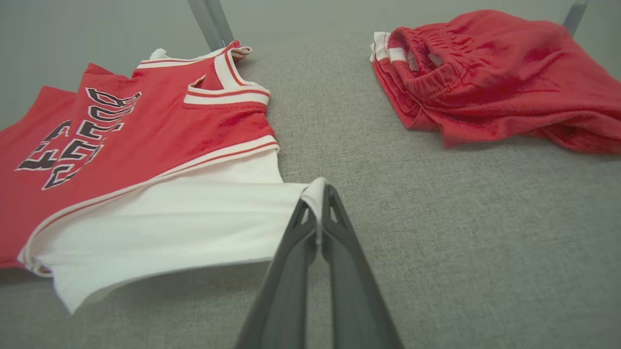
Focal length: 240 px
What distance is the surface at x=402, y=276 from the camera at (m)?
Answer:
About 0.123 m
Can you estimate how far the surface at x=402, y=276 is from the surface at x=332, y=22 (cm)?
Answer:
About 68.3 cm
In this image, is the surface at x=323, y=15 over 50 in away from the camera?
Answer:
Nope
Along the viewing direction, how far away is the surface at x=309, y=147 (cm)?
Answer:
About 18.6 cm
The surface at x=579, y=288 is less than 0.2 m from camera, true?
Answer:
Yep
